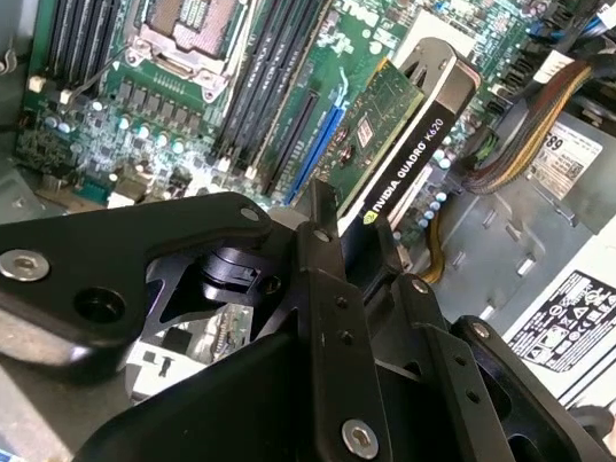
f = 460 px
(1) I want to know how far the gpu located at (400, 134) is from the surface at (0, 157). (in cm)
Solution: roughly 30.7 centimetres
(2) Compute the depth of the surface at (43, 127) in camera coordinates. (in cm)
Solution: Somewhere near 34.5 centimetres.
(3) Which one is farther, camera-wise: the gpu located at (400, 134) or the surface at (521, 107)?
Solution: That's the surface at (521, 107).
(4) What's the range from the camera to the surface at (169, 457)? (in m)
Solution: 0.056 metres or so.
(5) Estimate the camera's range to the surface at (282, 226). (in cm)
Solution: The camera is 12.5 centimetres from the surface at (282, 226).
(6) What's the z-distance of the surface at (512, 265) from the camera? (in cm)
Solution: I'd estimate 27.7 centimetres.
